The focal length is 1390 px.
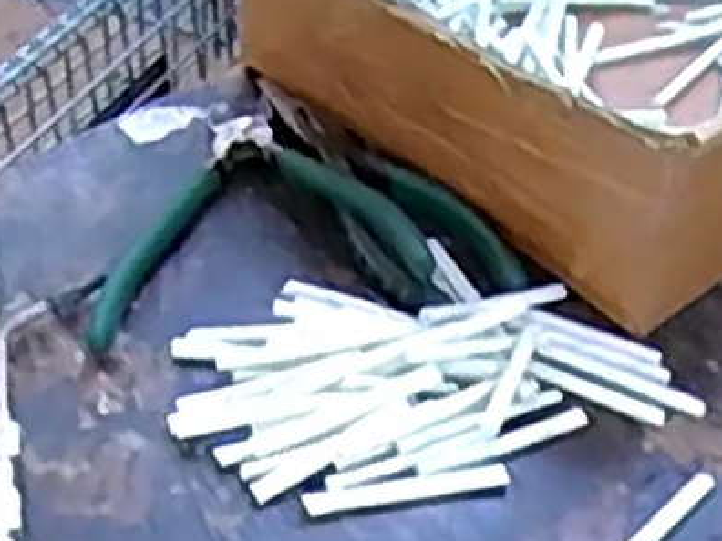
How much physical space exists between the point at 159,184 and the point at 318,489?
0.545 feet

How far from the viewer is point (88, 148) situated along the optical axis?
1.928ft

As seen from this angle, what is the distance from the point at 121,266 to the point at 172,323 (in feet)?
0.106

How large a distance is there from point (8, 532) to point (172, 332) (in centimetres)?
10.3

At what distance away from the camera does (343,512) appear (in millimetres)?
452

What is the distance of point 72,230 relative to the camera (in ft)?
1.780

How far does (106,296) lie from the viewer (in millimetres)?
509

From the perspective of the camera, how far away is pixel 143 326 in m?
0.507

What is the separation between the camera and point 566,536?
1.465 ft

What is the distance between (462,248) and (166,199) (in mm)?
119

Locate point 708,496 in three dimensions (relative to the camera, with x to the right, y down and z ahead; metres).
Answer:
(0.112, 0.072, 0.459)

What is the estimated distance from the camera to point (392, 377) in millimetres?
476

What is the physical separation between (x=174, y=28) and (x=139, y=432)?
2.443ft

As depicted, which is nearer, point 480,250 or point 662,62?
point 480,250

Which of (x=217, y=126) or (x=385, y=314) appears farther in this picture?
(x=217, y=126)

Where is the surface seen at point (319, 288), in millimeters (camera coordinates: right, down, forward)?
(-15, 6, 515)

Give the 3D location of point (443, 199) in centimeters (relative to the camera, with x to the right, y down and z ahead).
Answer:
(3.3, -2.8, 55.0)

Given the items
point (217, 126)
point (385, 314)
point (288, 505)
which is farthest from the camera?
point (217, 126)

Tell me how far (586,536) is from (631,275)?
9.5cm

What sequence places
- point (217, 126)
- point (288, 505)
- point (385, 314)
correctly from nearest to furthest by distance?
point (288, 505)
point (385, 314)
point (217, 126)

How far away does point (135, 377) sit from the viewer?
0.489 m

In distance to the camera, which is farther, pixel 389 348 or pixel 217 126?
pixel 217 126

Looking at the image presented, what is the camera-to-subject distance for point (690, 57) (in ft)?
2.075
